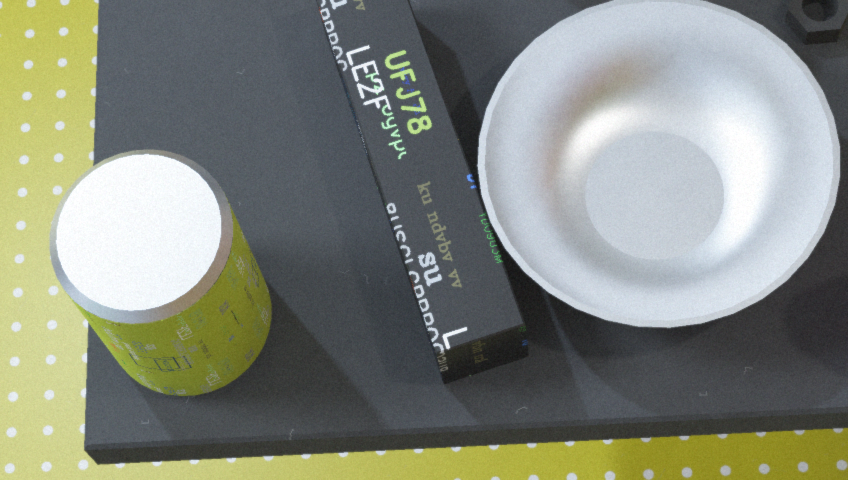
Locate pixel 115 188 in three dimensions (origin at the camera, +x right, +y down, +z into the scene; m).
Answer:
(-0.123, -0.021, 0.792)

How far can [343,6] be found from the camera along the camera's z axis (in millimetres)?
885

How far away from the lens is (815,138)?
85.6 centimetres

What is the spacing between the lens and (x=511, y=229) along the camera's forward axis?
2.803 feet

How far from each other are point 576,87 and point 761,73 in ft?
0.27

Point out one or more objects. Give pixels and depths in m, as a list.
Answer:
- box [425,186]: 0.852 m
- nut [817,28]: 0.898 m

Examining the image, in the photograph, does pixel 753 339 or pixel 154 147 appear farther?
pixel 154 147

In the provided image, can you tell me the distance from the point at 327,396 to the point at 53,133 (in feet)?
2.70

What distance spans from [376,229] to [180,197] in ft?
0.43

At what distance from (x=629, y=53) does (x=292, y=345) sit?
0.655ft

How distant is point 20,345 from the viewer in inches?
61.81

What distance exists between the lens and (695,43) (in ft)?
2.90

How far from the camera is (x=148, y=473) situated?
1.52m

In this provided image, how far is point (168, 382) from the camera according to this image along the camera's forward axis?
0.85m

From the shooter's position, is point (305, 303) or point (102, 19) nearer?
point (305, 303)

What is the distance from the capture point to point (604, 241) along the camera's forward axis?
0.88m

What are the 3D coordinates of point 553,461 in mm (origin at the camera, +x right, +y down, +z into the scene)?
(98, 168, 1503)
